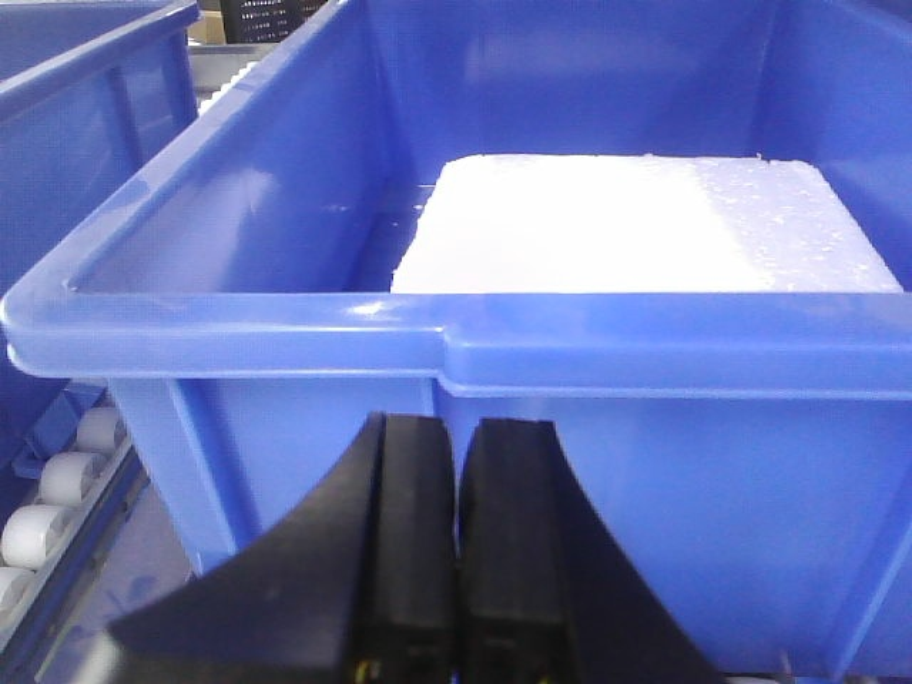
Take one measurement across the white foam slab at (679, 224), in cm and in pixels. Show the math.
Actual size ≈ 24.2 cm
Endpoints: (418, 224), (857, 224)
Size in pixels = 857 − 418 = 439 px
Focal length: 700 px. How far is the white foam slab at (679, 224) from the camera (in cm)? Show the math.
Distance from the camera = focal length × actual size ÷ size in pixels = 700 × 24.2 ÷ 439 = 38.6 cm
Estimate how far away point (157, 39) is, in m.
0.492
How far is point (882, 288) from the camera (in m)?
0.330
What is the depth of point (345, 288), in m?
0.481
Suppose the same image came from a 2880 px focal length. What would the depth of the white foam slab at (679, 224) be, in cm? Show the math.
Distance from the camera = focal length × actual size ÷ size in pixels = 2880 × 24.2 ÷ 439 = 158.8 cm
